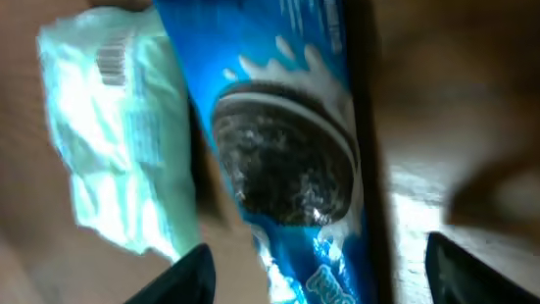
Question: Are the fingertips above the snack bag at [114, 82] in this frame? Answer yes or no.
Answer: No.

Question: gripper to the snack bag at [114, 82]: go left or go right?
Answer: Left, no doubt.

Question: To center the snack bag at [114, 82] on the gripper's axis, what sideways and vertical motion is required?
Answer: You'd move 8.1 centimetres left and 4.2 centimetres up.

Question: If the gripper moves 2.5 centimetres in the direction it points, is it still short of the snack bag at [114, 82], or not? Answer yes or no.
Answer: Yes

